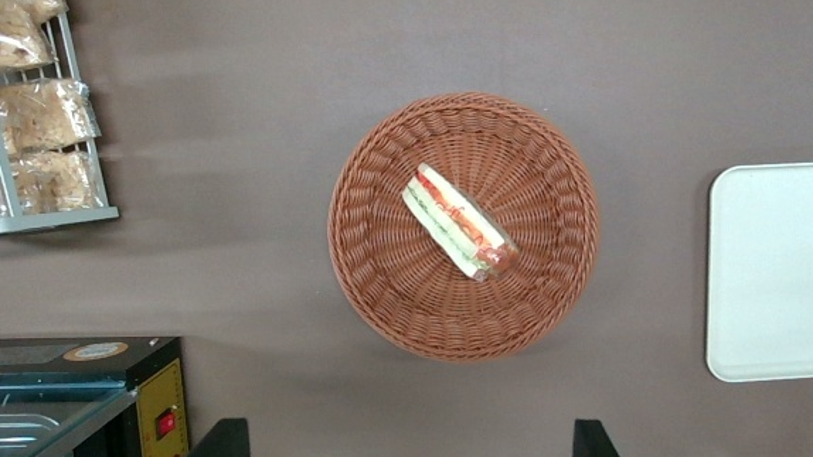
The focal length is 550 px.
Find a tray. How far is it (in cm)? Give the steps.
Pixel: (808, 248)
Opposite edges: (806, 164), (806, 377)
Apparent span = 377 − 164 = 213 px
Physical span ≈ 25.2 cm
Depth = focal length × physical span ÷ apparent span = 550 × 25.2 ÷ 213 = 65.1 cm
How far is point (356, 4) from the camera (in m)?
0.582
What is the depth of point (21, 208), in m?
0.513
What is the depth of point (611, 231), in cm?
62.8
